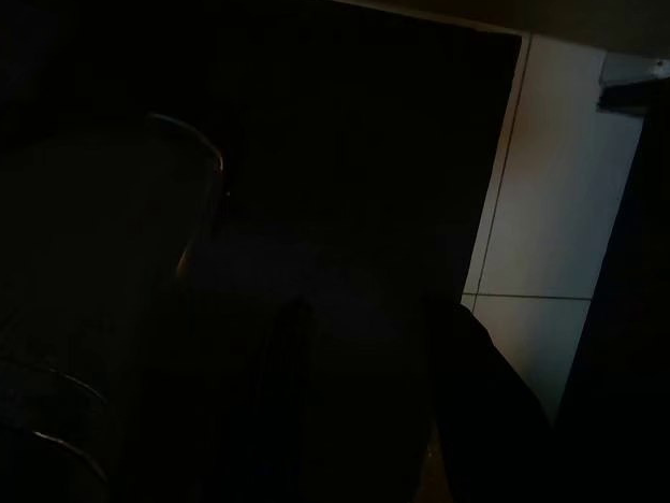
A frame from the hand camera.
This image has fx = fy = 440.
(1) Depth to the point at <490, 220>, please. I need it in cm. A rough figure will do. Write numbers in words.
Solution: Sixty-five centimetres.
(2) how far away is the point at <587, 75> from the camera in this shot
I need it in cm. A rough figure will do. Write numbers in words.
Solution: Sixty-two centimetres.
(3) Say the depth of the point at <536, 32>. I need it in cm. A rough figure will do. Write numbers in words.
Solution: Fifty-six centimetres.
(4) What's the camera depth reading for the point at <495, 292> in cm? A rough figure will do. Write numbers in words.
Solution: Sixty-nine centimetres.
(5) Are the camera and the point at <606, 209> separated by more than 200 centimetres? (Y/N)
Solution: N.
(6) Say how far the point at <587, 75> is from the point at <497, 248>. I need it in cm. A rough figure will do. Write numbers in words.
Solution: Twenty-eight centimetres.
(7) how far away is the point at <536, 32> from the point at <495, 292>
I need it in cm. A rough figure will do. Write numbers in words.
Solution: Thirty-seven centimetres.
